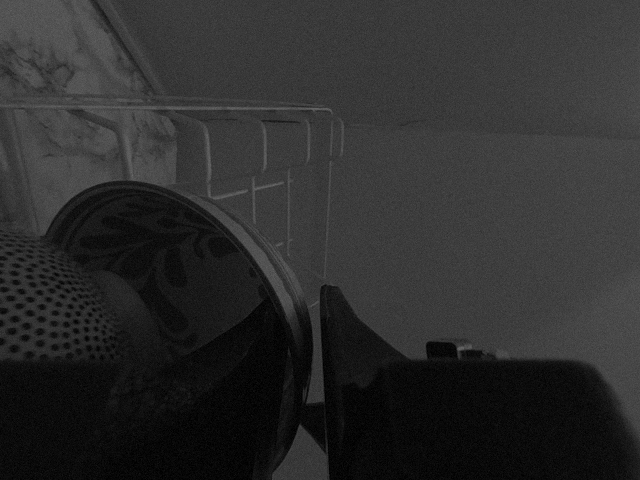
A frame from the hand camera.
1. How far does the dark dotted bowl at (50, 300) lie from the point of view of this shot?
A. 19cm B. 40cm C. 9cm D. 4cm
C
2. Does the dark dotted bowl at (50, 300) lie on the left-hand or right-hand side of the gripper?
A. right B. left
B
